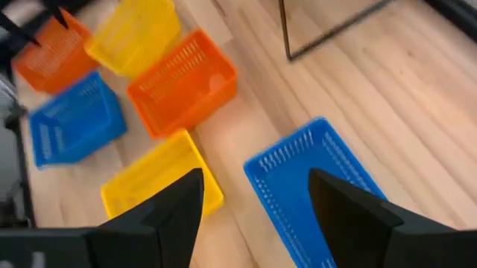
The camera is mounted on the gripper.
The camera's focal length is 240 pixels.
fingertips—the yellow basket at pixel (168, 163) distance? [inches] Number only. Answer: 11.0
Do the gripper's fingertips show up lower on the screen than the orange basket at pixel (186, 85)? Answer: yes
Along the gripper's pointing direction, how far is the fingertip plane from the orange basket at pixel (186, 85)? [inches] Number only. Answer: 12.8
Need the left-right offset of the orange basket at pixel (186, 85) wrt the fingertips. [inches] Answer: left 3.8
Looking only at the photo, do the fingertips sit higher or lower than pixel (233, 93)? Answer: lower
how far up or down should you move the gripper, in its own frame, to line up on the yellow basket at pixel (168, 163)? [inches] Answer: down 4.4
